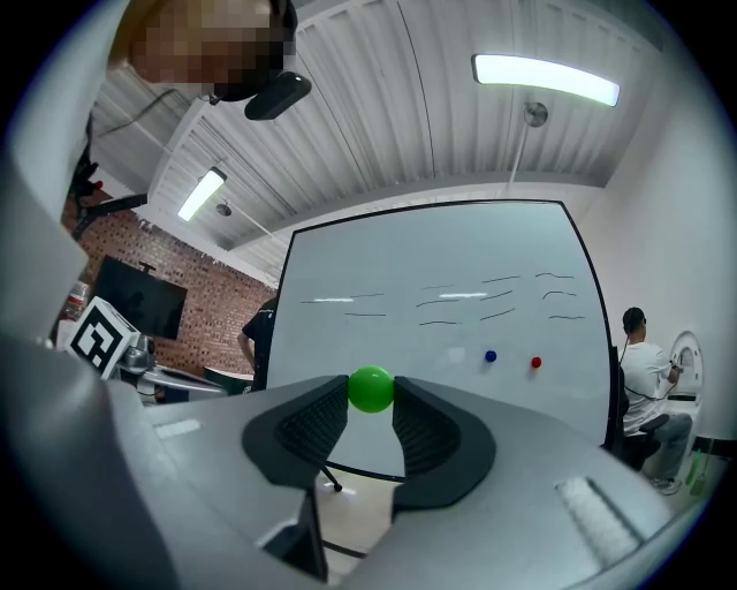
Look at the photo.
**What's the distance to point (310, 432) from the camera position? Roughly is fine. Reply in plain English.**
That's 64 millimetres.

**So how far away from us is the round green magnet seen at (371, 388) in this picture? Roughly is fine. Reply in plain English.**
95 millimetres.

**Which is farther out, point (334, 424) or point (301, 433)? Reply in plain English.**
Point (334, 424) is more distant.

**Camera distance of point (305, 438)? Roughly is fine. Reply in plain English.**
61 millimetres, roughly.

